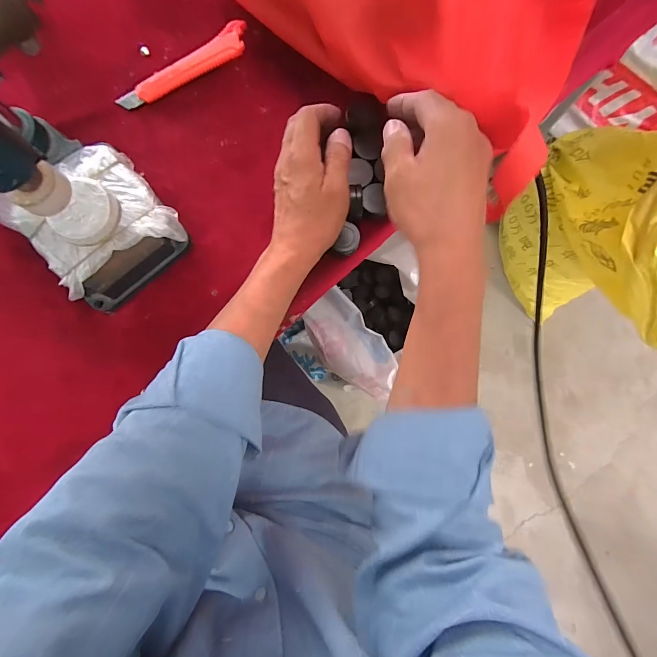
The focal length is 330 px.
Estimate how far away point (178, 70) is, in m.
0.349
